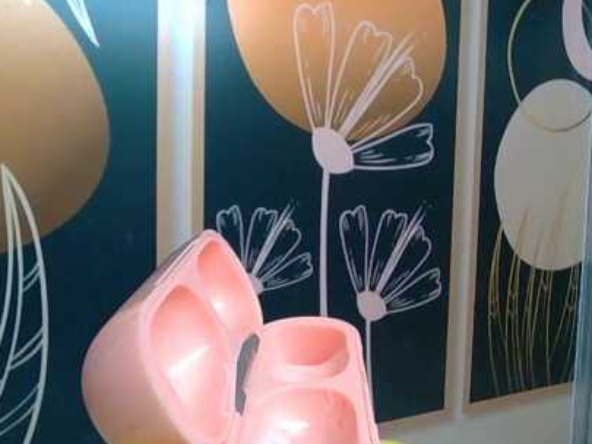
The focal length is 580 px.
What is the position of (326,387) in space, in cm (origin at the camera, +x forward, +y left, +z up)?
(8.8, -0.5, -2.6)

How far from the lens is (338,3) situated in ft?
1.940

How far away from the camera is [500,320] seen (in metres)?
0.728

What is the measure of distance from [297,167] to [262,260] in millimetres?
98

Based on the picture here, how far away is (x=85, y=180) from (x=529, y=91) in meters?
0.553

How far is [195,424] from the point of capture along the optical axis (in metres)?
0.070

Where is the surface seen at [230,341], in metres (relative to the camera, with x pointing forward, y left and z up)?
(0.096, 0.011, -0.020)

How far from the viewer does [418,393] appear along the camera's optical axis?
0.662 metres

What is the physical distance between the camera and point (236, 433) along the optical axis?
7.7cm

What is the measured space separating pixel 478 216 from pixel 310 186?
24.1cm

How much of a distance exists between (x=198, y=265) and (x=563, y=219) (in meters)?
0.781

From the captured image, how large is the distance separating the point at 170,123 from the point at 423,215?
304 mm

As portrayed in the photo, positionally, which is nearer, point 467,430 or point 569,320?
point 467,430

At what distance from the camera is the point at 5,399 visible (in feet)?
1.466

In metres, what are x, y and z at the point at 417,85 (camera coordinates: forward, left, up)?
(0.646, -0.134, 0.150)

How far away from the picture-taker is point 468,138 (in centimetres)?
68.8

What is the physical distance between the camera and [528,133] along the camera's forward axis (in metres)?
0.741

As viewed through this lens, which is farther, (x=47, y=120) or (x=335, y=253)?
(x=335, y=253)

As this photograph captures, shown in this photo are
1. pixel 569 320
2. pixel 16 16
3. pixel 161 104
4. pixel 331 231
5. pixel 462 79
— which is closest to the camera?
pixel 16 16

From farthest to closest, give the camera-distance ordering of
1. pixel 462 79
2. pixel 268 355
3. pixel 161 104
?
pixel 462 79, pixel 161 104, pixel 268 355

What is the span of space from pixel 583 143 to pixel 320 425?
828 mm

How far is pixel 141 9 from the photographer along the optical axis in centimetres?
49.4

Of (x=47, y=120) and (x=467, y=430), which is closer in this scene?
(x=47, y=120)
